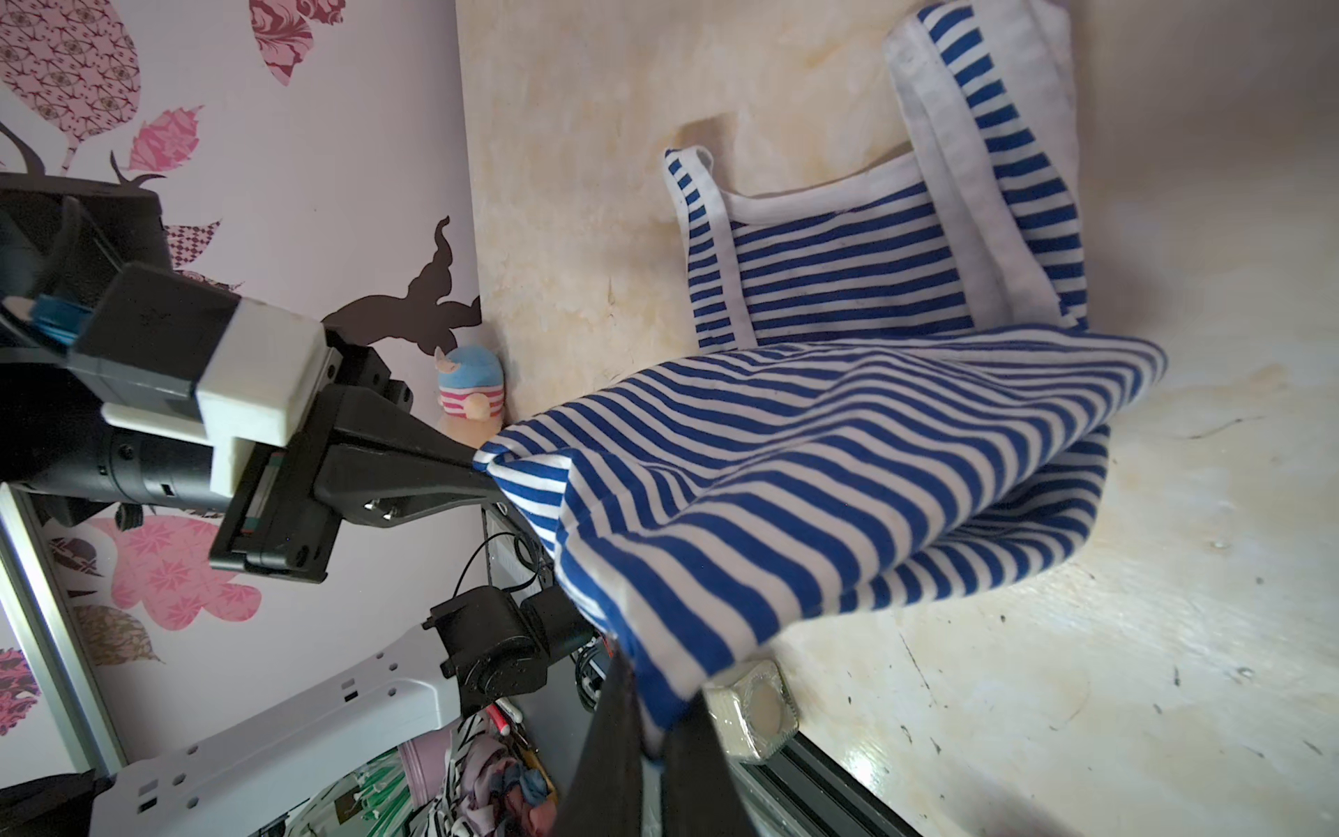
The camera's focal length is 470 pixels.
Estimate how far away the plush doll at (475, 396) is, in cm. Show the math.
Physical size ≈ 7.2 cm
Opposite edges: (439, 398), (502, 395)
Size in the image = √((502 - 439)² + (398 - 395)²) = 63 px
Depth = focal length × physical size / size in the image = 470 × 7.2 / 63 = 53.7 cm
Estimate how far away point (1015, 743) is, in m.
0.210
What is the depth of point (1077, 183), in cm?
16.5
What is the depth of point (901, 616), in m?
0.242
